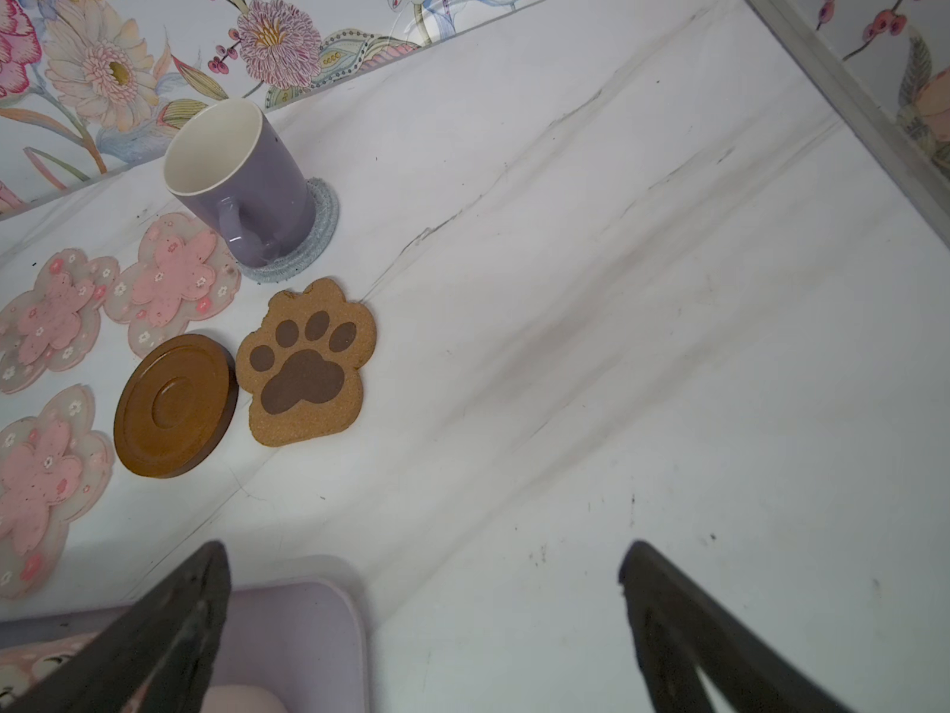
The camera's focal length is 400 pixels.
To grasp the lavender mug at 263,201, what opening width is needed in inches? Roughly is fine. approximately 3 inches
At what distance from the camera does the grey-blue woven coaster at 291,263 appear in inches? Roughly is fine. approximately 14 inches
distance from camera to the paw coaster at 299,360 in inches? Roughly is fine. approximately 12 inches
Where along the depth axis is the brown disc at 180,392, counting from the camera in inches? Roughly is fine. approximately 13 inches
